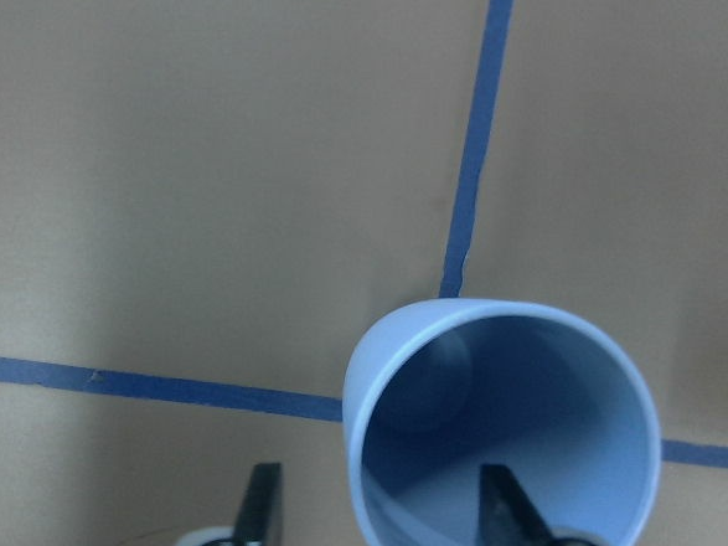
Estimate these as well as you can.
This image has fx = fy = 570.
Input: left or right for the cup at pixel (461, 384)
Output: right
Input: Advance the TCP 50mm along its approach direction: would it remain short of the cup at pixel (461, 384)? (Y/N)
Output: Y
